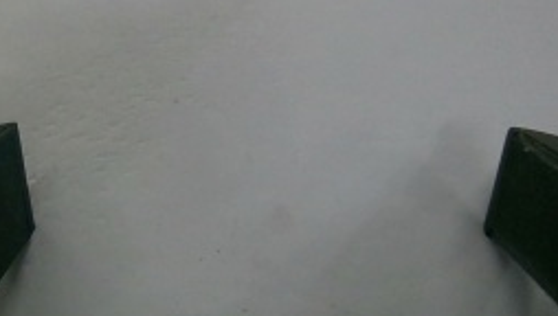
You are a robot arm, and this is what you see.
Can you estimate how far point (436,91) is from point (374,235) in inches? Leave out the unit.

1.6

what is distance of point (374,235) to the camera
In inches, please. Leave out the unit.

3.9

How far apart are point (339,132) and point (519,255) in real space, point to point in inches? Leave out the unit.

1.7

Which is closer to the camera if you compare point (436,91) and point (519,255)?

point (519,255)

Who's closer to the camera, point (113,303) or point (339,132)?

point (113,303)

how far away is point (128,143) from the camera in this shot
In inches, please. Leave out the unit.

4.0

Report the depth value at point (328,202). In inches, please. Leave out the unit.

4.0

What's the 3D distance point (328,202) to point (113,303) in inches? Leave out the unit.

1.9

